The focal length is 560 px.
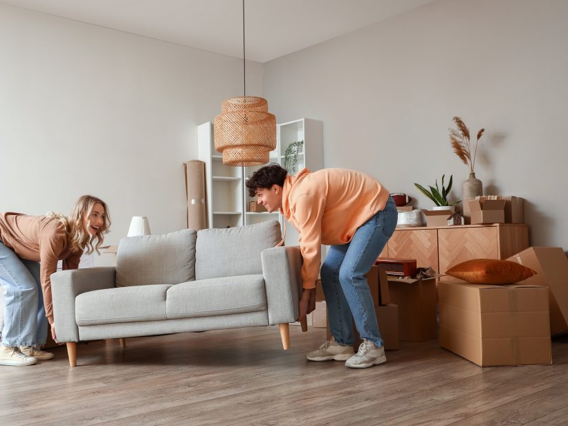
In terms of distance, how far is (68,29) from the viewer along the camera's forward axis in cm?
538

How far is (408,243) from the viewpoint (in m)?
4.58

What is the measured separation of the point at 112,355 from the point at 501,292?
2237 millimetres

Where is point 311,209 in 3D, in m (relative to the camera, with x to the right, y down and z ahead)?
(0.13, -0.02, 2.72)

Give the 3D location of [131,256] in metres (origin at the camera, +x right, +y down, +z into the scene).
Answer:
(-0.96, 0.27, 3.48)

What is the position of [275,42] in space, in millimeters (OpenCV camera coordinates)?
(-91, -1868, 6096)

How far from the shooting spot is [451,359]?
2904 mm

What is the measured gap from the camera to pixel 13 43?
5.02 m

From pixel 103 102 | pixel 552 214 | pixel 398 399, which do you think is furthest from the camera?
pixel 103 102

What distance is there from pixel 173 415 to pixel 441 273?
2802 millimetres

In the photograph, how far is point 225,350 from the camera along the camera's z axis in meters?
3.33

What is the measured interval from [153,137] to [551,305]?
13.5ft

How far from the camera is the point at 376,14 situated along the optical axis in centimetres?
533

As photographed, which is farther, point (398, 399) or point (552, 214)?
point (552, 214)

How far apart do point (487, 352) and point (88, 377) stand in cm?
194

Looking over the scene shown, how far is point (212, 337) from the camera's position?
3874mm

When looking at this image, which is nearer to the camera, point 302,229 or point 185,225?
point 302,229

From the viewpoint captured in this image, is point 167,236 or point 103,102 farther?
point 103,102

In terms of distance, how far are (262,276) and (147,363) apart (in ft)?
2.73

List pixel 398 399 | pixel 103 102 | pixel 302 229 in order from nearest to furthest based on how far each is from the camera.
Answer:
pixel 398 399 < pixel 302 229 < pixel 103 102

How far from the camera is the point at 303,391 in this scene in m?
2.34

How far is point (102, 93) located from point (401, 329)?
378 centimetres

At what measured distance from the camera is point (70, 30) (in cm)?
538
